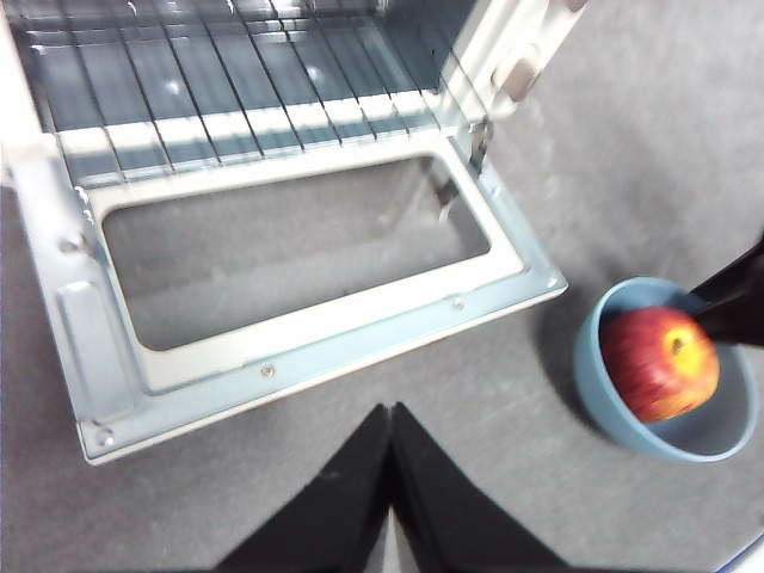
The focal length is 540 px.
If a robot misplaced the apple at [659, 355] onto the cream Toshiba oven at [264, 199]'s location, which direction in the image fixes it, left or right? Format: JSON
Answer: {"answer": "right"}
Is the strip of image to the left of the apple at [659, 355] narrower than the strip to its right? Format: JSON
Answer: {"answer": "no"}
